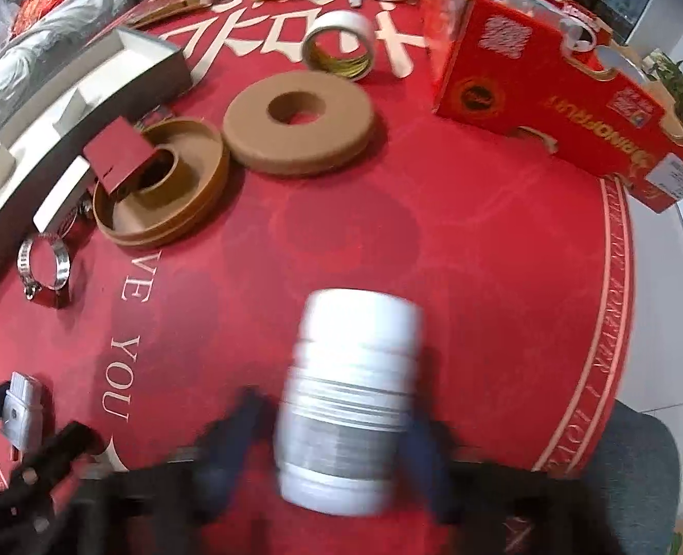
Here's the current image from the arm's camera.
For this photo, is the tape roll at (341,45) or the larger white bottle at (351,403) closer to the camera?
the larger white bottle
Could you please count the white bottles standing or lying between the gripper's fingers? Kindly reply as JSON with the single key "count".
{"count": 1}
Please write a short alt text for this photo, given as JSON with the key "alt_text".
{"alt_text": "A robot gripper around a white bottle, with brown ring-shaped parts, a metal clamp and a printed cardboard box nearby."}
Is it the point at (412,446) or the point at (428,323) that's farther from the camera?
the point at (428,323)
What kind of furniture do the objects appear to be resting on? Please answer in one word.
Table
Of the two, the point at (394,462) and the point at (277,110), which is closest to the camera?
the point at (394,462)
